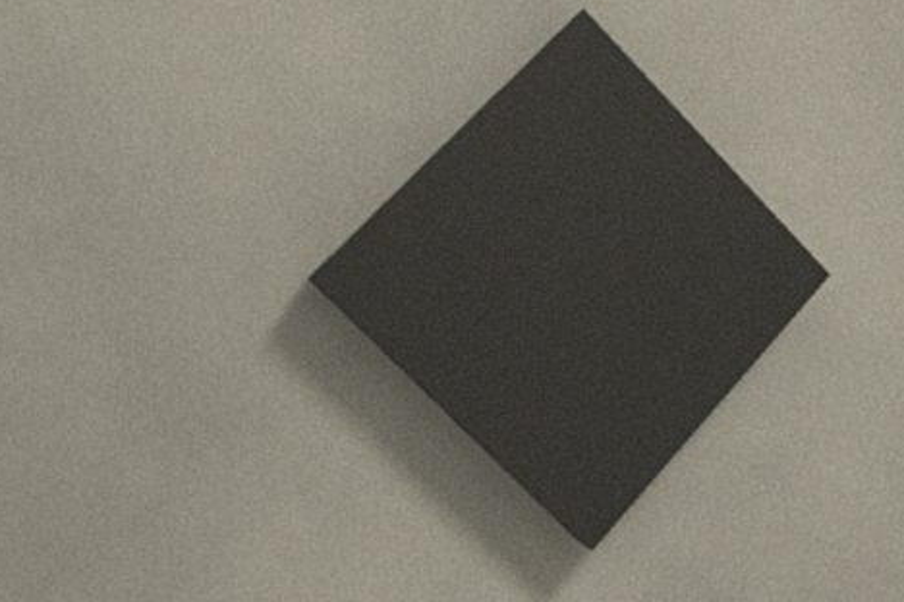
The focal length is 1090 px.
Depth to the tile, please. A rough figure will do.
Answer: The tile is at a depth of 130 mm.
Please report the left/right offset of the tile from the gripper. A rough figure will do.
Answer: The left-right offset of the tile with respect to the end effector is 6 mm to the right.
